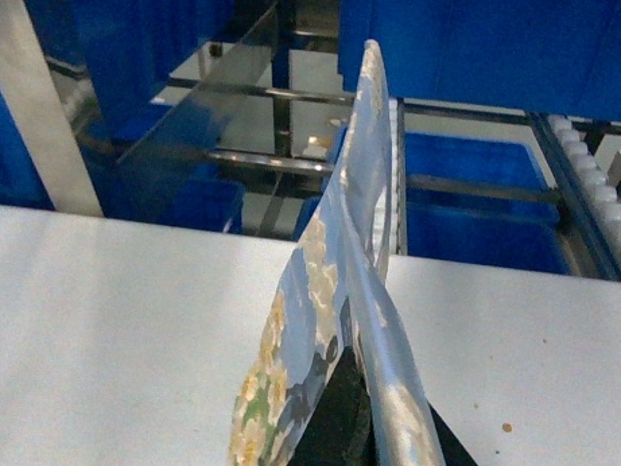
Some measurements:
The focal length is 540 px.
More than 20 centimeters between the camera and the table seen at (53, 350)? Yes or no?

yes

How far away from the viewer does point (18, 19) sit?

28.0 centimeters

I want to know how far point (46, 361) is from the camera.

31.0 centimeters

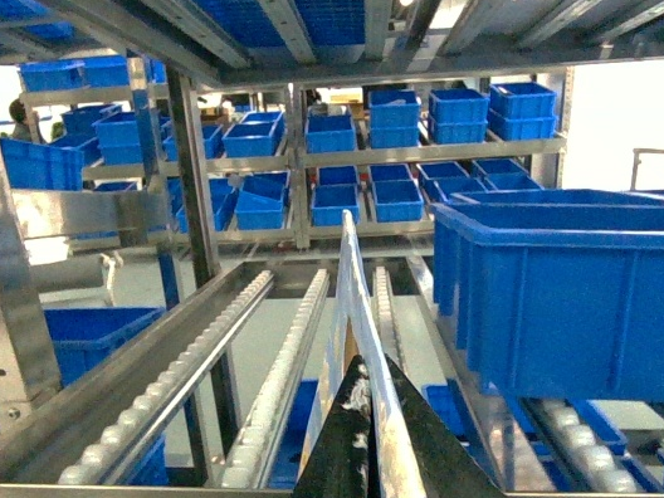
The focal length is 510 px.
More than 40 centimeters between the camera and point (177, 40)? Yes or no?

yes

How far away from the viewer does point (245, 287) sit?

116.4 centimeters

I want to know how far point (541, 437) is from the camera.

51.1 centimeters

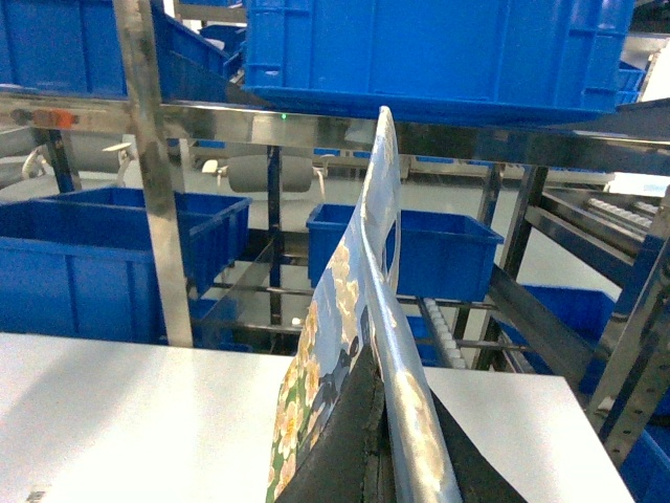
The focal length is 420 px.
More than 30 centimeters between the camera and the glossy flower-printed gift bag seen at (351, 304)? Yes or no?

no

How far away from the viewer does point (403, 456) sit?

7.2 centimeters

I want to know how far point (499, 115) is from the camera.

48.8 centimeters

